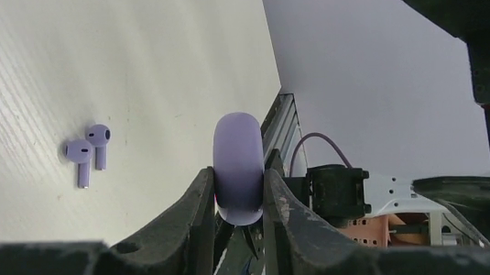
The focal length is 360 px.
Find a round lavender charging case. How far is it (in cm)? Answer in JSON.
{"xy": [239, 171], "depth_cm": 13.7}
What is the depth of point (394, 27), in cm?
67.6
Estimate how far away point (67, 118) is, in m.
0.228
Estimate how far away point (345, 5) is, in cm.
68.3
